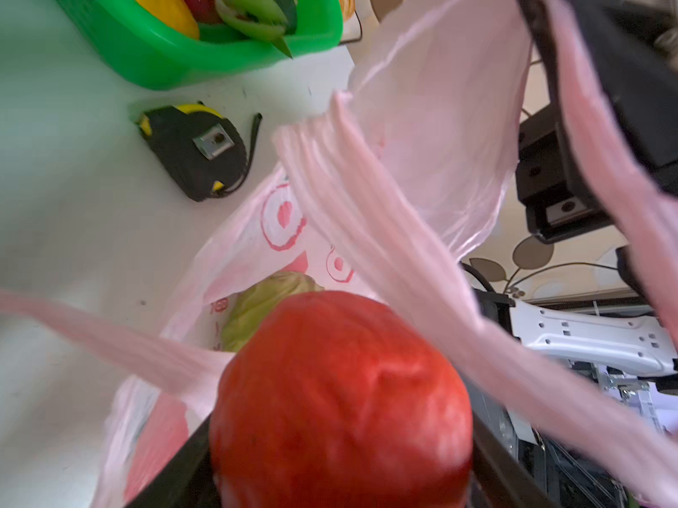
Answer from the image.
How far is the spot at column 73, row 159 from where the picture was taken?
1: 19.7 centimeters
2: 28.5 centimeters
1: 19.7 centimeters
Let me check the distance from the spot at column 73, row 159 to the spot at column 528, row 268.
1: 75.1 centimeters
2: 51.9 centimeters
1: 75.1 centimeters
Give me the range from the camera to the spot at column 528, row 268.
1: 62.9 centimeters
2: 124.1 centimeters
1: 62.9 centimeters
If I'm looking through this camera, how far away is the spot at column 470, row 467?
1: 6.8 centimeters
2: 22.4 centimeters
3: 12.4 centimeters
1: 6.8 centimeters
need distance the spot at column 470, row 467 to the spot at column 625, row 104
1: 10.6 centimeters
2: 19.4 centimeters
1: 10.6 centimeters
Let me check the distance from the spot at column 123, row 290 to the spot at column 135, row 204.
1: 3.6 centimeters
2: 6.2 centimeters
2: 6.2 centimeters
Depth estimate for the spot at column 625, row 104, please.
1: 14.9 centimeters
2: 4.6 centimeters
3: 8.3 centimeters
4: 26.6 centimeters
3: 8.3 centimeters
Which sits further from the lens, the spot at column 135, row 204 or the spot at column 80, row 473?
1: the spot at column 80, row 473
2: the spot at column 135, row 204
2: the spot at column 135, row 204
